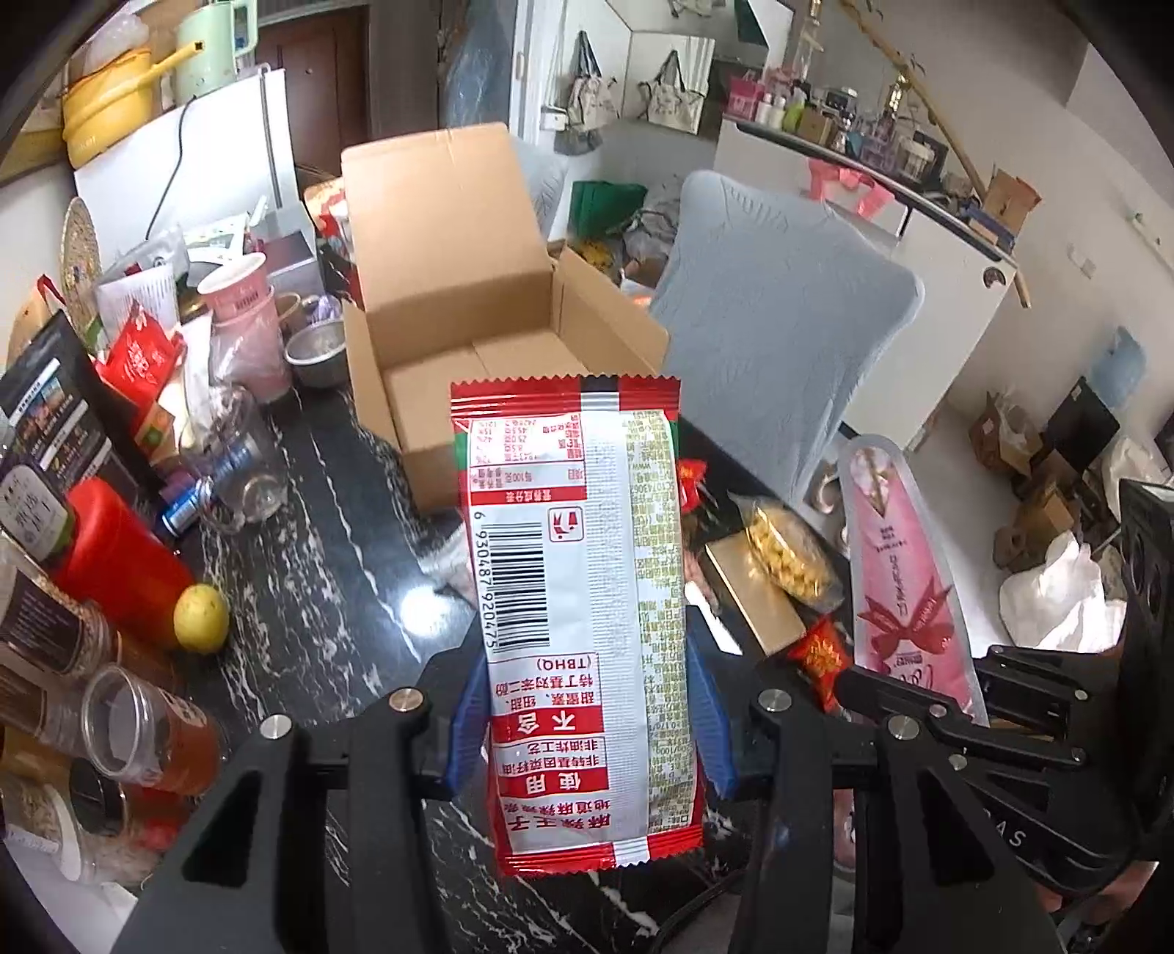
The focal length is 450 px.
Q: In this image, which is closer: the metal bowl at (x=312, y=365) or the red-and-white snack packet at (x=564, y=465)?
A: red-and-white snack packet
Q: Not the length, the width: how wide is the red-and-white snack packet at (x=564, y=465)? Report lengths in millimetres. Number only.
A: 46
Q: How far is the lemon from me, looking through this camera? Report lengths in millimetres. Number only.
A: 256
